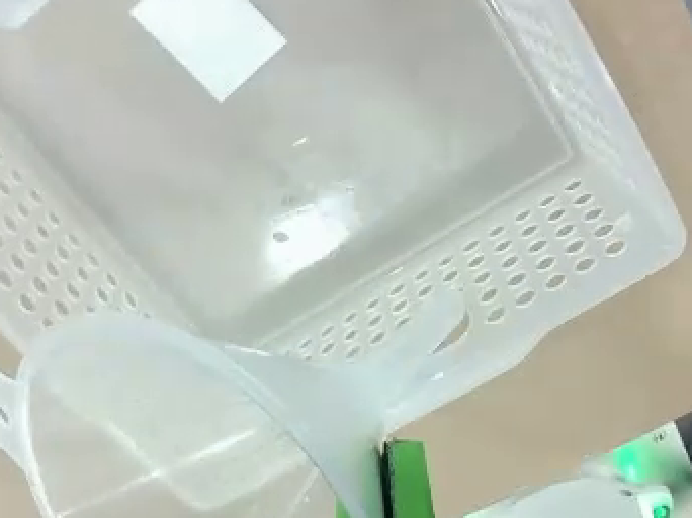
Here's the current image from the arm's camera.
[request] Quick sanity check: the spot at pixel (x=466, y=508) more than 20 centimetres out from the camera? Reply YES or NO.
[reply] YES
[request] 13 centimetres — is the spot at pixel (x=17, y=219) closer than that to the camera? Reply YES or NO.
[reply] NO
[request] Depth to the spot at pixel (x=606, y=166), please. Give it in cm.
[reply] 25.8 centimetres
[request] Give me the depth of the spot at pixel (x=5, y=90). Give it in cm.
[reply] 27.5 centimetres
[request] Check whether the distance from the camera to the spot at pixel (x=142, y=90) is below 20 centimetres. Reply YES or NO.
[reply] NO
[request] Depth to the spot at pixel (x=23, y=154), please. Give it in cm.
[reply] 28.4 centimetres
